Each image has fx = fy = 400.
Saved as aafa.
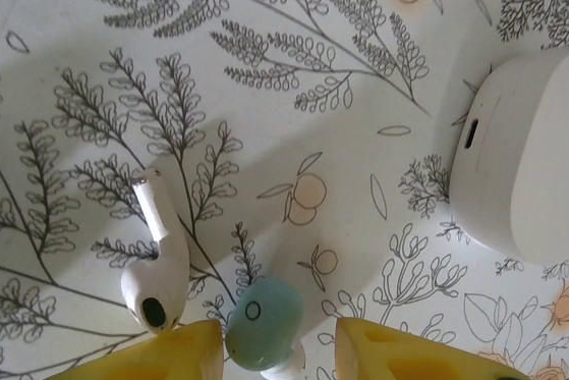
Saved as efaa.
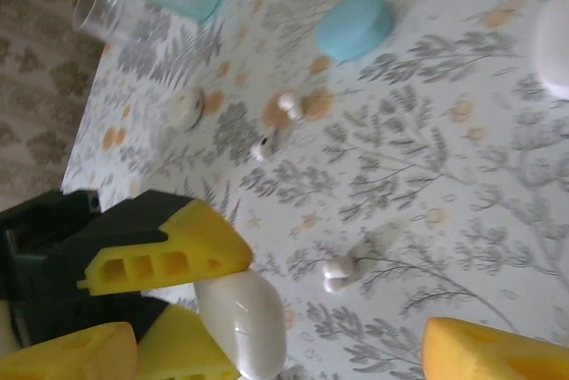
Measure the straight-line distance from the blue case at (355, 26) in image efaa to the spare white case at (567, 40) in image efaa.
Best guess: 0.137 meters.
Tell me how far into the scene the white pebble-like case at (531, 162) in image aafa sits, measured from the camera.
Close to 0.097 meters.
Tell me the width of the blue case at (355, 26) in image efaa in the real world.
Just about 0.058 meters.
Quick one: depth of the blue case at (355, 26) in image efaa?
0.290 meters or so.
